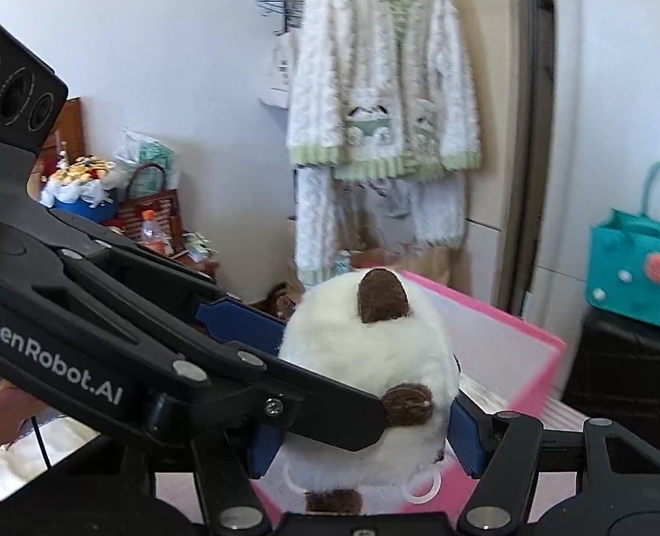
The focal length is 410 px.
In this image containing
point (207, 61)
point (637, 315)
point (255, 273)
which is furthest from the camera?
point (255, 273)

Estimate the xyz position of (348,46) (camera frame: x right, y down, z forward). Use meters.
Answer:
(0.036, -0.540, 0.921)

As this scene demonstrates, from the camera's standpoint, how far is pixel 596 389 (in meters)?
0.82

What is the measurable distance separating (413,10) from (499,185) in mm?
595

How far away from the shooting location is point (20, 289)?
0.216ft

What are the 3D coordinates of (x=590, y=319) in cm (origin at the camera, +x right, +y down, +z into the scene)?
(59.5, 10.8, 82.6)

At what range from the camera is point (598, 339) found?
0.80 metres

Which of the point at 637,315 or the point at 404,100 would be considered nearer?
the point at 637,315

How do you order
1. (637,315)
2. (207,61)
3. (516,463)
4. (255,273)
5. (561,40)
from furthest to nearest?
(255,273) → (207,61) → (561,40) → (637,315) → (516,463)

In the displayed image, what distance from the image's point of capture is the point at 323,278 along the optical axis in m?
1.18

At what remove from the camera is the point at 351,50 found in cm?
93.1

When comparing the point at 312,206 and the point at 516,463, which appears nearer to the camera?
the point at 516,463

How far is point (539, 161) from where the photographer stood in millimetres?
1096

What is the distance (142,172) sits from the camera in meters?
1.22

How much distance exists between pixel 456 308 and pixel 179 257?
97.3 cm

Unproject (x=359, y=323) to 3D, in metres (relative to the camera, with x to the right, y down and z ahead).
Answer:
(0.009, 0.016, 0.122)

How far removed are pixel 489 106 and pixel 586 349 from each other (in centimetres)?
76.9

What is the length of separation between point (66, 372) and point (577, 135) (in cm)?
113.1

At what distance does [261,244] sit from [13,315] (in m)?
1.65

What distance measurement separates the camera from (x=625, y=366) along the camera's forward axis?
75.0 centimetres

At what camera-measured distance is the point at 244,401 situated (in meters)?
0.09

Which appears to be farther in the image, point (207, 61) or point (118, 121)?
point (207, 61)

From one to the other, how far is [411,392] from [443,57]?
3.806 ft
